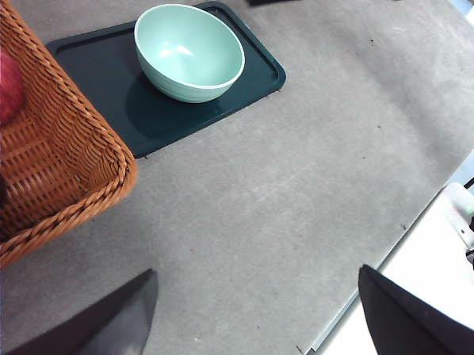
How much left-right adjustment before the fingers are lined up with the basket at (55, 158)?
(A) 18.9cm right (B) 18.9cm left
B
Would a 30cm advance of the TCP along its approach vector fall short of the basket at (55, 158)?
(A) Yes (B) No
B
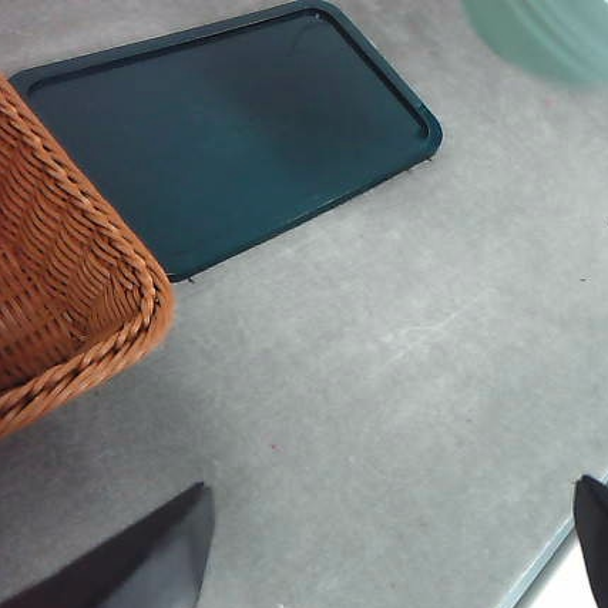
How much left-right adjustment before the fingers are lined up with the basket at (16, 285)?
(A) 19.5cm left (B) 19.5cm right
A
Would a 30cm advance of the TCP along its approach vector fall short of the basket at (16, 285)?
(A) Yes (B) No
B
